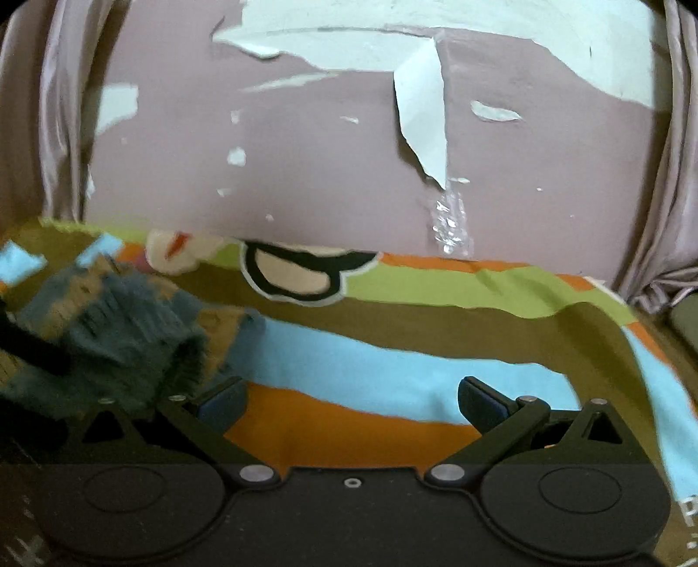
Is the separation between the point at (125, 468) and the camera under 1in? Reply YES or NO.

NO

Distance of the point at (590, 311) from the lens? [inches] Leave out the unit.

9.9

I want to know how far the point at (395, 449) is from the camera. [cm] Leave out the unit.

17.9

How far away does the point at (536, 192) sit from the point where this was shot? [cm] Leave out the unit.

37.5

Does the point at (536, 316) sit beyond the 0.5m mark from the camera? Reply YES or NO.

NO

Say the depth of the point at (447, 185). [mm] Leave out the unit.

389

